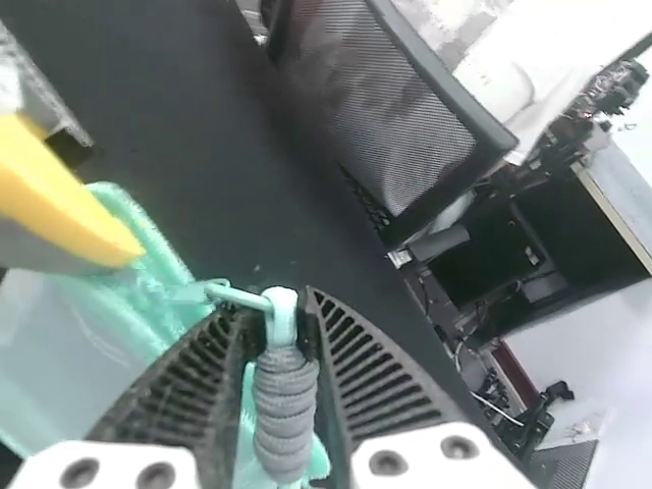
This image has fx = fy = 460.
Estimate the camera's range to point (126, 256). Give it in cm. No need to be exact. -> 13
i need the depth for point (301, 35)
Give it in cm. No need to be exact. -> 75
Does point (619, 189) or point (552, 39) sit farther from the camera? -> point (619, 189)
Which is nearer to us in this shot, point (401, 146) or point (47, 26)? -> point (47, 26)
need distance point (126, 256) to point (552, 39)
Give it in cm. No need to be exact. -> 77
